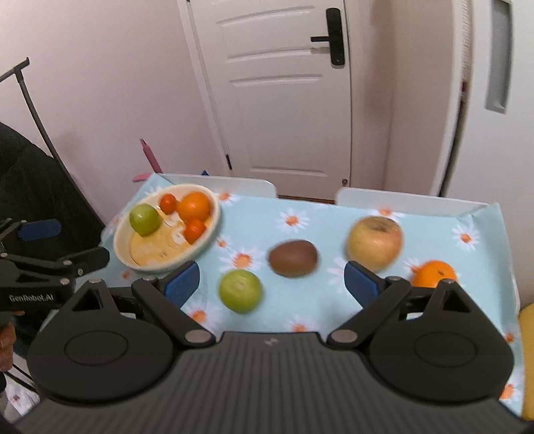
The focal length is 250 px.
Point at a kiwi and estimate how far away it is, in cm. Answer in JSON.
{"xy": [293, 258], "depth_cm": 29.7}
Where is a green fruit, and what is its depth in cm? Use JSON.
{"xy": [240, 291], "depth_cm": 26.0}
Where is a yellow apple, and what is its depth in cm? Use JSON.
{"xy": [374, 243], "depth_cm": 26.3}
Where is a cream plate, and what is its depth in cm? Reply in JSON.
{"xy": [214, 220], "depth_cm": 36.4}
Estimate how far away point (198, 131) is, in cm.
132.0
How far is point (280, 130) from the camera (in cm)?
129.3
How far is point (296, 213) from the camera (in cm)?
39.6
